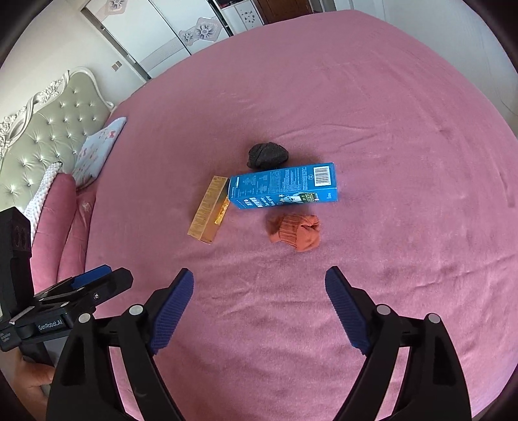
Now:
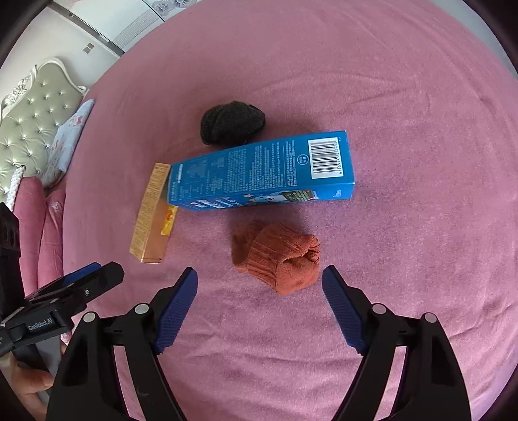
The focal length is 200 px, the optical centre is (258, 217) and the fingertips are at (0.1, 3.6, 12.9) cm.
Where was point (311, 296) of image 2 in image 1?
[315, 256]
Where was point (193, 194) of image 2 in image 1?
[247, 194]
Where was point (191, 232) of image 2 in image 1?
[236, 222]
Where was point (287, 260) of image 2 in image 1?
[302, 226]
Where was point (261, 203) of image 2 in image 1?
[286, 203]
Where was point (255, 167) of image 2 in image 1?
[285, 180]
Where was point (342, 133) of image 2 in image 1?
[331, 163]
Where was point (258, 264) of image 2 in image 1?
[286, 231]
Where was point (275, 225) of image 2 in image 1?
[295, 211]
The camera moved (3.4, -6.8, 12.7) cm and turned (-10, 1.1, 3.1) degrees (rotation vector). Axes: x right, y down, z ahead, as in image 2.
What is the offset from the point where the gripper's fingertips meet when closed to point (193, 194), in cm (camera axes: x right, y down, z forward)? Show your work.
Match in image 1: (247, 194)
Lens distortion: too large to triangulate
Estimated depth: about 17.8 cm
Right of the camera: about -6.0 cm
Down from the camera: about -2.1 cm
Offset = (right, down, depth) - fingertips = (-6.0, -2.1, 17.8) - (0.1, 3.6, 12.9) = (-6.1, -5.7, 4.9) cm
Between the fingers? no
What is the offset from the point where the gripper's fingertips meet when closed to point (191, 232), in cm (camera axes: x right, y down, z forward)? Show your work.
Match in image 1: (236, 222)
Lens distortion: small
Corrected for the turn = (236, 222) rotated by (10, -1.1, -3.1) degrees = (231, 188)
Shift in y = 188 - 232 = -44 px
Pixels from centre = 188 - 217 = -29 px
Depth = (focal length * move down - pixels from centre * move ahead) / shift = (200 * (-6.8) - (-29) * 12.7) / (-44) = (-1360 - (-368.3)) / (-44) = -991.7 / (-44) = 22.5 cm
Right of the camera: about -7.9 cm
Down from the camera: about 1.7 cm
Offset = (right, down, depth) - fingertips = (-7.9, 1.7, 22.5) - (0.1, 3.6, 12.9) = (-8.0, -1.9, 9.6) cm
Between the fingers? no
